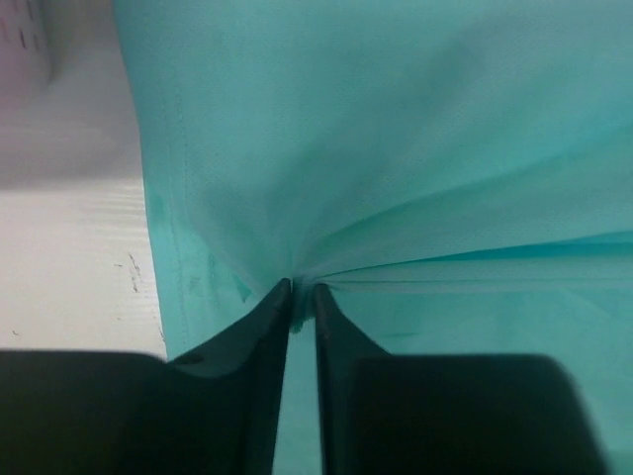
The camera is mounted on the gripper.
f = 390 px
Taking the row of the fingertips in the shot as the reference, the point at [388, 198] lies above it.
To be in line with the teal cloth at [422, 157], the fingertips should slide 5.3 cm right.
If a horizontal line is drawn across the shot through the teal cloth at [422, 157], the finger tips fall below it.
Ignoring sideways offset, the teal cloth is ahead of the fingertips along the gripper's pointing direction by 5.7 cm.
